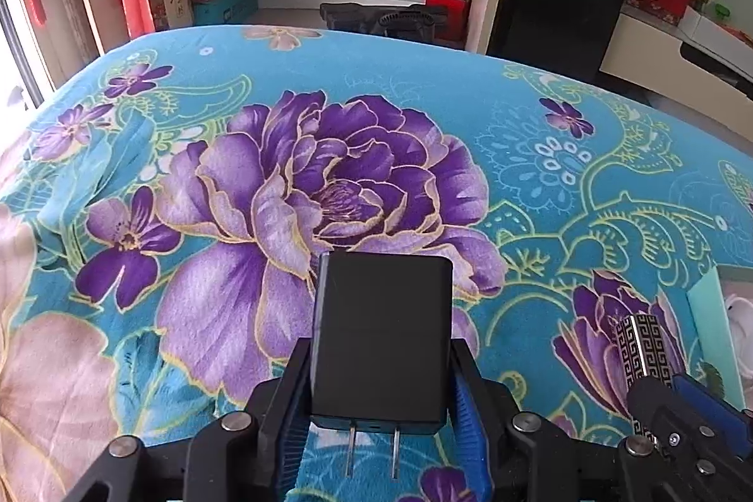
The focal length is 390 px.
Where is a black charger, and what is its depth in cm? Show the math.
Position in the image: (381, 312)
Opposite edges: (310, 362), (448, 367)
Span in pixels = sqrt((448 - 310)^2 + (367 - 362)^2) = 138 px
Real span: about 3.7 cm
Distance from the camera = focal length * real span / span in pixels = 390 * 3.7 / 138 = 10.5 cm
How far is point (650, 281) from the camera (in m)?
0.190
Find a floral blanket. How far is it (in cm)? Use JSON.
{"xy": [125, 278], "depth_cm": 16.8}
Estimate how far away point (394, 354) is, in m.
0.101
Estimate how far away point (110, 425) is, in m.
0.124
